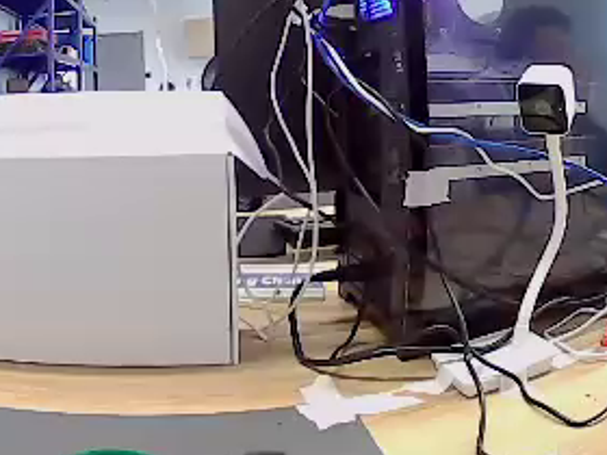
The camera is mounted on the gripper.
camera distance: the point at 254,167 less than the point at 530,74? Write 1 for yes and 0 for no.
0

Estimate the camera's range to the point at 163,291. Report lengths in centimetres. Roughly is fine. Say it as you would aloud.
Fifty-one centimetres.

For this image, determine the depth of the point at 113,161. Report lengths in centimetres. Roughly is fine. Say it as you would aloud.
Forty-seven centimetres.

From the camera, how far is the point at 376,11 (centimetres)? Roughly is fine. Say it as you would aloud.
Fifty-three centimetres.

how far is it the point at 376,11 to the point at 530,74
Report lengths in centimetres. Roughly is fine. Say it as you would aloud.
Sixteen centimetres.

